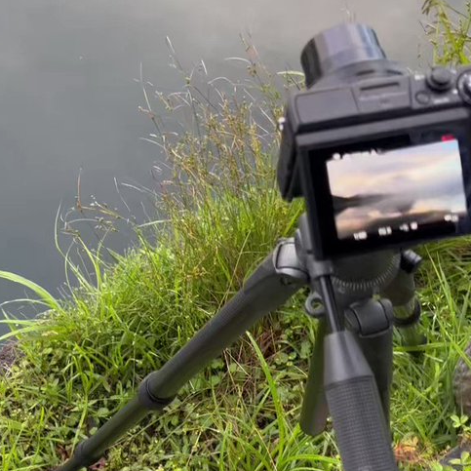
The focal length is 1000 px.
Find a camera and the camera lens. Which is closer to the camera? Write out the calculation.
Camera: pixel (385, 145), depth ≈ 52.0 cm
Camera lens: pixel (339, 49), depth ≈ 57.8 cm
Depths: 52.0 < 57.8
Closer to the camera: camera
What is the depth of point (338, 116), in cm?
51.5
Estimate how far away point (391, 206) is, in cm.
53.2
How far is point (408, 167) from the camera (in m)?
0.53
